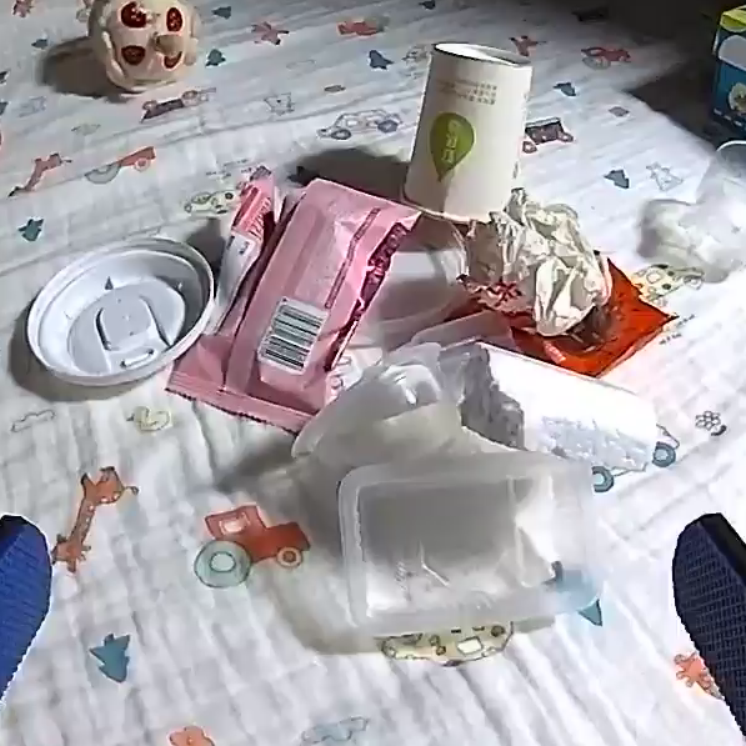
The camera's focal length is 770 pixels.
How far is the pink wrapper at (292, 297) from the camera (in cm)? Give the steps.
True size: about 12.0 cm
Opposite edges: (236, 413), (347, 187)
Size in pixels = sqrt((347 - 236)^2 + (413 - 187)^2) = 252 px
Distance = focal length * true size / size in pixels = 770 * 12.0 / 252 = 36.7 cm
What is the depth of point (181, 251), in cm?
39.0
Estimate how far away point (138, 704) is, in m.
0.24
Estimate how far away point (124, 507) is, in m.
0.30
